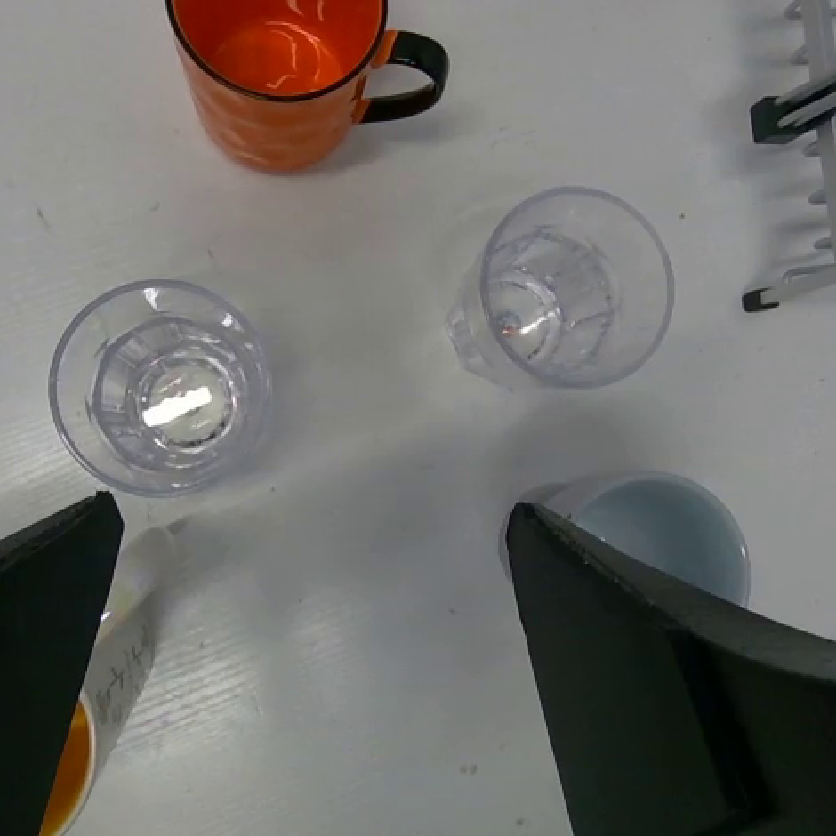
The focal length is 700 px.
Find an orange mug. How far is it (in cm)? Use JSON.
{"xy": [276, 70], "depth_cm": 35.6}
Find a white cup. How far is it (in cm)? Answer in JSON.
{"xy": [664, 520], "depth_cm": 30.6}
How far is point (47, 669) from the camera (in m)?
0.114
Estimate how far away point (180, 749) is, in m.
0.349
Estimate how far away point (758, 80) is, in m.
0.394
